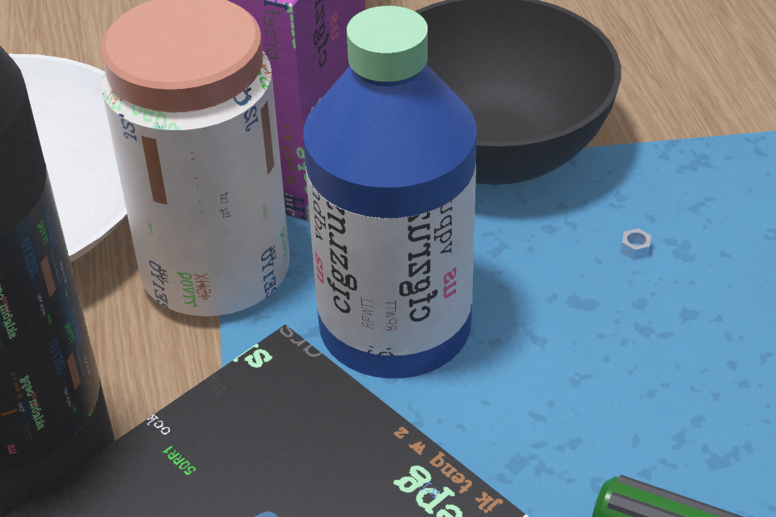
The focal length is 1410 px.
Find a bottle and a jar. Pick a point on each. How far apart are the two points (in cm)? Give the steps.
Bottle: pixel (391, 203), depth ≈ 53.6 cm
Jar: pixel (197, 153), depth ≈ 56.3 cm
Gap in the image plane ≈ 8.0 cm
Depth gap = 56.3 - 53.6 = 2.7 cm
Total distance = √(gap in the image plane² + depth gap²) = √(8.0² + 2.7²) = 8.4 cm
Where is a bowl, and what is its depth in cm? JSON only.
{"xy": [523, 81], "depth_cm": 73.4}
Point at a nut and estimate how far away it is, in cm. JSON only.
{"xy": [635, 238], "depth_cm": 66.2}
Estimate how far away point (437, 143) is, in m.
0.533
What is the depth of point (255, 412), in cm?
56.6
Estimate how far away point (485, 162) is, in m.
0.649
